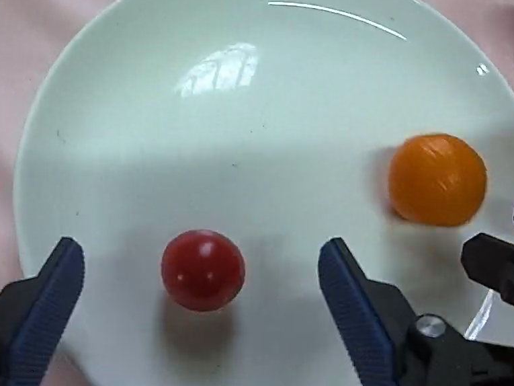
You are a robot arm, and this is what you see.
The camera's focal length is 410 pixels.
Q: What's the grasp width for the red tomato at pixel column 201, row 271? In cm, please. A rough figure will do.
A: 3
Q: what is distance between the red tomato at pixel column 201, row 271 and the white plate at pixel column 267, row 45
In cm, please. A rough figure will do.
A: 13
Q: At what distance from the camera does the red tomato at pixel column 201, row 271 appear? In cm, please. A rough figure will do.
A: 14
